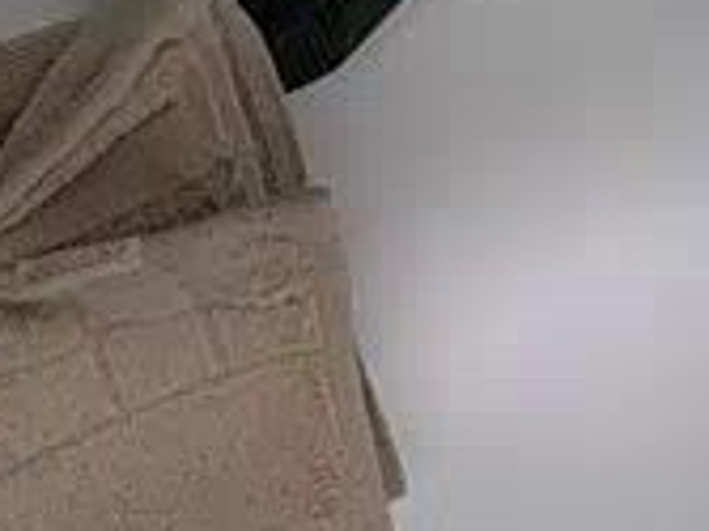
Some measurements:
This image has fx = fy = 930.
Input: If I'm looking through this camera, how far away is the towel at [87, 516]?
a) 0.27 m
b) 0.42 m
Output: a
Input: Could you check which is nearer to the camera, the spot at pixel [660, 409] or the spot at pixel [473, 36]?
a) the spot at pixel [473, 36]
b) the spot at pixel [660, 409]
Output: a
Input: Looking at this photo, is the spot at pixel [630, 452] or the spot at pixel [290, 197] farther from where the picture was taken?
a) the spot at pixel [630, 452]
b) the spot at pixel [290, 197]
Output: a
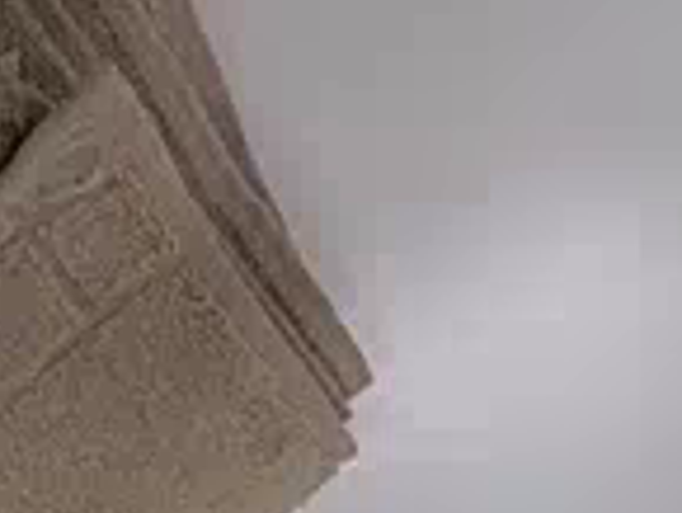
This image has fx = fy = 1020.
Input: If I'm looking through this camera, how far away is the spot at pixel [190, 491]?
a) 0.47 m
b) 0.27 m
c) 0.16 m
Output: b
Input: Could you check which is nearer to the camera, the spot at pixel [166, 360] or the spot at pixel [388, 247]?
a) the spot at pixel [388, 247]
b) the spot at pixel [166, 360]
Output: b
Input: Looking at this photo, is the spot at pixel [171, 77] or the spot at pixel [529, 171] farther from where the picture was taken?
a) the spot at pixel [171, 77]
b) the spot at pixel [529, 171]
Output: b
